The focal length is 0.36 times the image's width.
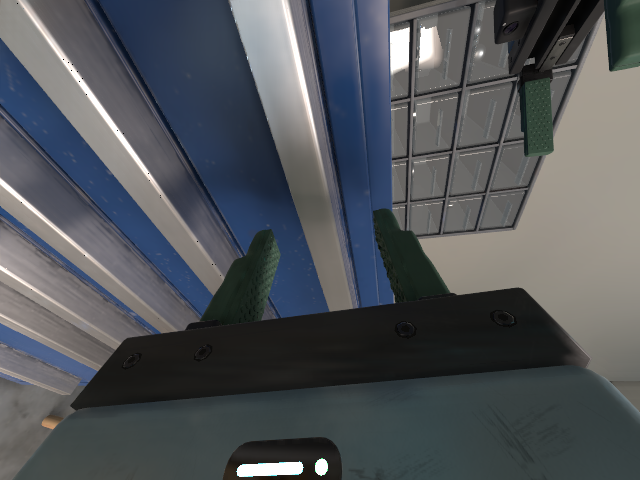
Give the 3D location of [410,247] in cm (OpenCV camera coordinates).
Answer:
(3.8, 0.3, 10.4)

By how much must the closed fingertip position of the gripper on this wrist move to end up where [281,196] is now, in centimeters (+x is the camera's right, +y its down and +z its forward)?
(-3.3, -3.1, 4.5)

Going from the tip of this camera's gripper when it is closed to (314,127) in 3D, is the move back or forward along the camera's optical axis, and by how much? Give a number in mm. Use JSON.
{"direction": "back", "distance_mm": 25}

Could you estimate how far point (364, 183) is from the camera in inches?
7.24

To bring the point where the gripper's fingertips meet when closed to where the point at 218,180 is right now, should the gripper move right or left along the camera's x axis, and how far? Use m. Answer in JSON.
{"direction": "left", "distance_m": 0.081}

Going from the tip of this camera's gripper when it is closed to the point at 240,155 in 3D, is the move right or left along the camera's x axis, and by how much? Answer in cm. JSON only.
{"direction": "left", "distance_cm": 5.9}

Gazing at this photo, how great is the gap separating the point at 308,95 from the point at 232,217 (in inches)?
5.11

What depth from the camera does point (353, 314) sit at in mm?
64

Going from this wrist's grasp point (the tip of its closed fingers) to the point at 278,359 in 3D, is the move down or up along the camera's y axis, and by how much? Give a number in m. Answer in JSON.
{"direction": "down", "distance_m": 0.031}

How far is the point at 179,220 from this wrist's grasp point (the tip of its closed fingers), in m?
0.107

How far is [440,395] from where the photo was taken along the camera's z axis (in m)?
0.043

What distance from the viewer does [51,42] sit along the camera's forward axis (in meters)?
0.111

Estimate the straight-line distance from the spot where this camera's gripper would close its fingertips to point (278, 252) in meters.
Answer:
0.031

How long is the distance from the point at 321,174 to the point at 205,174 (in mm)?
99

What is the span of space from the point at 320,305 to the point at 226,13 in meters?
0.264

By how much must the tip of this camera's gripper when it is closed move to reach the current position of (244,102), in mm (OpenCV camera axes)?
(-49, -81, 0)

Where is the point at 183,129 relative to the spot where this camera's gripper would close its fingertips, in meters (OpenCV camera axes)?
(-0.095, -0.071, 0.014)

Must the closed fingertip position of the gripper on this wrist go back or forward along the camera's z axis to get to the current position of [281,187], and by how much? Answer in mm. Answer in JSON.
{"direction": "forward", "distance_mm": 39}

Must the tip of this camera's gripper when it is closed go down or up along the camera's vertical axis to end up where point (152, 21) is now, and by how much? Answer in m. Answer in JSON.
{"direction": "up", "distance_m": 0.111}

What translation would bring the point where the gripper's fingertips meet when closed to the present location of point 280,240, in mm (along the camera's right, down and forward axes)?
(-39, 4, 77)
